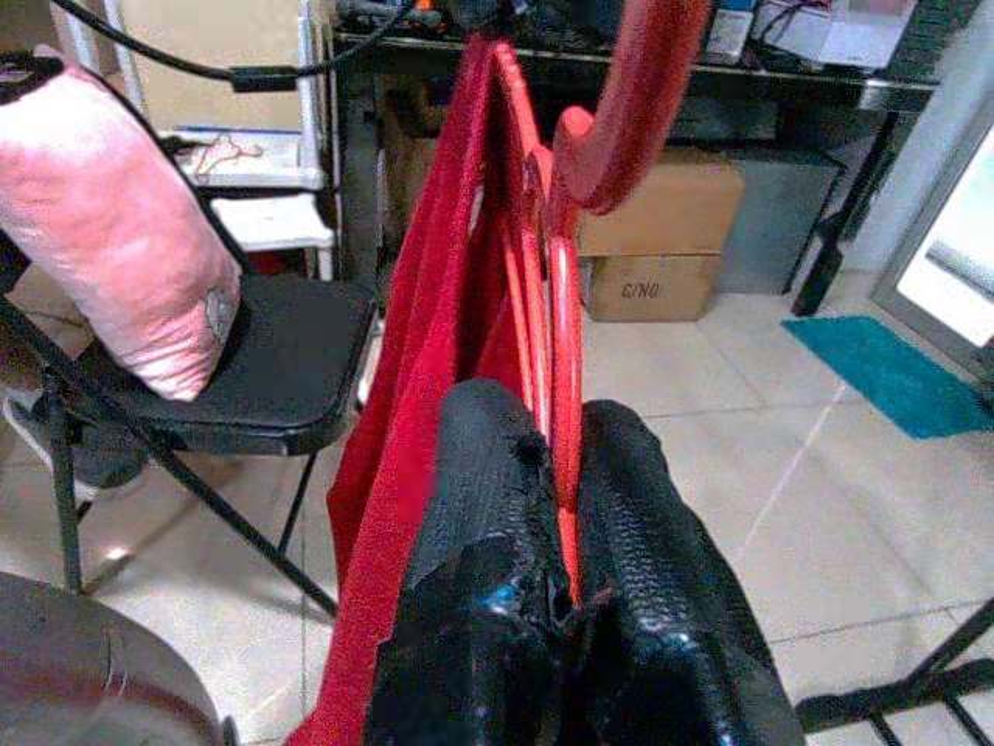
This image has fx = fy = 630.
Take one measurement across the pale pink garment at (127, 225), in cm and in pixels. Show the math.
Actual size ≈ 20.2 cm
Edge pixels: (61, 283), (181, 179)
Apparent size = sqrt((181 - 61)^2 + (283 - 179)^2) = 159 px
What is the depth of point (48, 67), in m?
0.743
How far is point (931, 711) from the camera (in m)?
0.922
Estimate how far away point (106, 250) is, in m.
0.716
